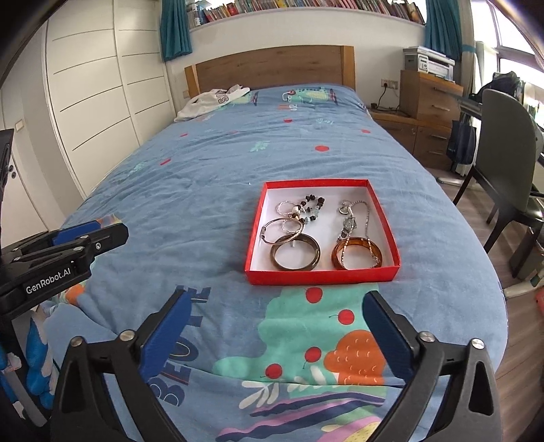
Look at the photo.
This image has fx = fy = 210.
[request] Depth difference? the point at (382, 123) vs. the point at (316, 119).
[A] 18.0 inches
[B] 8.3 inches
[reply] A
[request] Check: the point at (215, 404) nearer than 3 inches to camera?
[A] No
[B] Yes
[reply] A
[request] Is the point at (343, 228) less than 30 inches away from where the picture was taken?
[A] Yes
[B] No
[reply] A
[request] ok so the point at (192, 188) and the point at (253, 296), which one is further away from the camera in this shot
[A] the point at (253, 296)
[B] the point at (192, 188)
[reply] B
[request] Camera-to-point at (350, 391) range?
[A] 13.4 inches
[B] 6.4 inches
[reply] B
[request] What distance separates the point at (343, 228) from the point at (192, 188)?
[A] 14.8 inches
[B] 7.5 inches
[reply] A
